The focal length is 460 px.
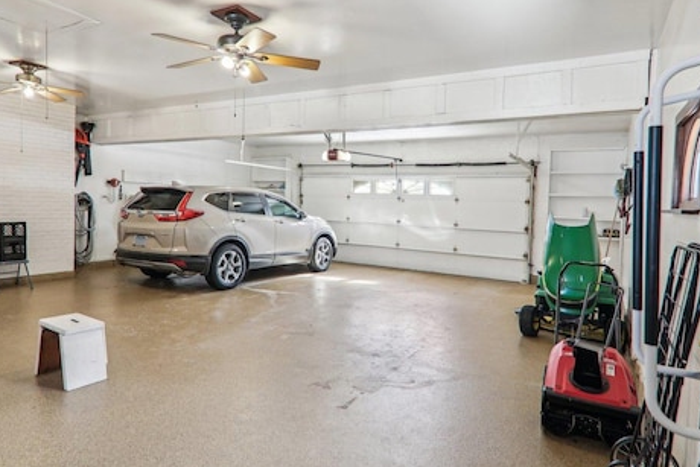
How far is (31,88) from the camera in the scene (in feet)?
15.9

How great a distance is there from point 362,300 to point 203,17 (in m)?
4.03

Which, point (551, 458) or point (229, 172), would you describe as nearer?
point (551, 458)

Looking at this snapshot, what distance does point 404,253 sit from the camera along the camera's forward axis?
9.36 m

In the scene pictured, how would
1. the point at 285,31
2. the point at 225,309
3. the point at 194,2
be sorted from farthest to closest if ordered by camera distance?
1. the point at 225,309
2. the point at 285,31
3. the point at 194,2

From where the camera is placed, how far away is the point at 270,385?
3.32 metres

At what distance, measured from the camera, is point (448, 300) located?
21.3 ft

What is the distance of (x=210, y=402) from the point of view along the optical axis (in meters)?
3.00

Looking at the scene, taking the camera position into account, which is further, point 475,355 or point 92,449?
point 475,355

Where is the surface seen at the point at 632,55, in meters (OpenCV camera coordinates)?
(2.50, -1.59, 4.09)

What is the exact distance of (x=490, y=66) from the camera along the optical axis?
466cm

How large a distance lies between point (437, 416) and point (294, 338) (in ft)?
6.03

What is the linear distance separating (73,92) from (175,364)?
336 centimetres

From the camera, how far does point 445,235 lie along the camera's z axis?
29.0ft

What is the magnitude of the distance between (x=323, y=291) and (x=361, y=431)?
161 inches

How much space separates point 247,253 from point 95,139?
145 inches

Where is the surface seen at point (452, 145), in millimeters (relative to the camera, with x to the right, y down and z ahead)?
(1937, -1691, 8717)

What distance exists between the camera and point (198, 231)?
6.04 m

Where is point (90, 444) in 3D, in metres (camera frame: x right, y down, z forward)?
(-1.39, 1.12, 2.44)

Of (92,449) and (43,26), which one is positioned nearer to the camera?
(92,449)

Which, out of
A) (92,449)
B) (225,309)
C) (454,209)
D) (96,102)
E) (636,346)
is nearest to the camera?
(636,346)

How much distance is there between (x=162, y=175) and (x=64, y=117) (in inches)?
91.5

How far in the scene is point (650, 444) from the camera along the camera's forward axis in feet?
6.67
